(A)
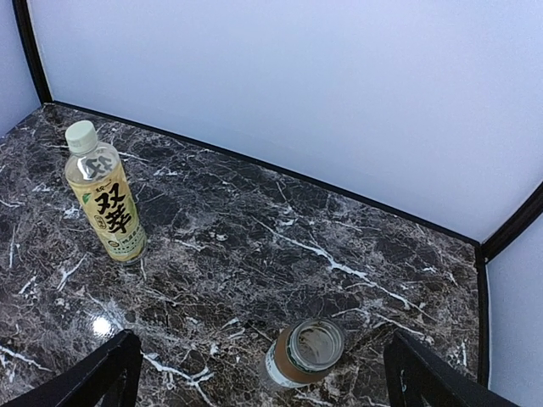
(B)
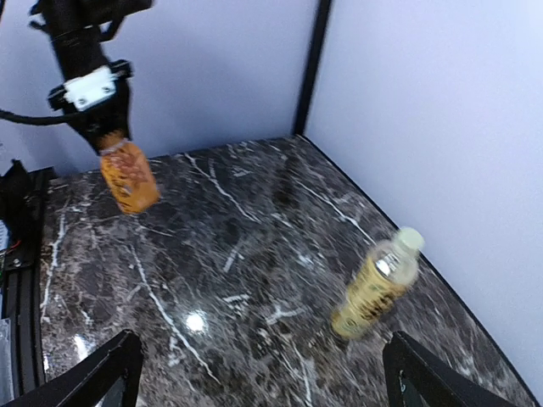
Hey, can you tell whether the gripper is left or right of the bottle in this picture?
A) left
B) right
A
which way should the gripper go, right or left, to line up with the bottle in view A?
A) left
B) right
A
